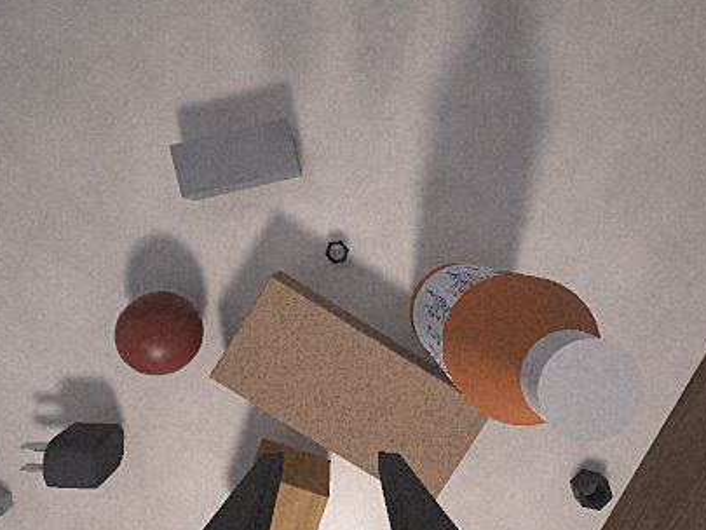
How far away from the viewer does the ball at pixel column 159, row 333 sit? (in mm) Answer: 236 millimetres
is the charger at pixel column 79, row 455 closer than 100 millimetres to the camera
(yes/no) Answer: No
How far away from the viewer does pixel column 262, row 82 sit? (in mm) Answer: 275 millimetres
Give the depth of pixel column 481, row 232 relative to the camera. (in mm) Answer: 283 millimetres
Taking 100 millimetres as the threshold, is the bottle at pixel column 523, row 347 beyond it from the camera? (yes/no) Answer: Yes
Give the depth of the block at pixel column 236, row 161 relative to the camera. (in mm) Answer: 253 millimetres
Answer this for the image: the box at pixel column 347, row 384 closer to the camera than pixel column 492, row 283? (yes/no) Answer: No
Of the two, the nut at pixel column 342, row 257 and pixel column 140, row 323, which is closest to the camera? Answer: Pixel column 140, row 323
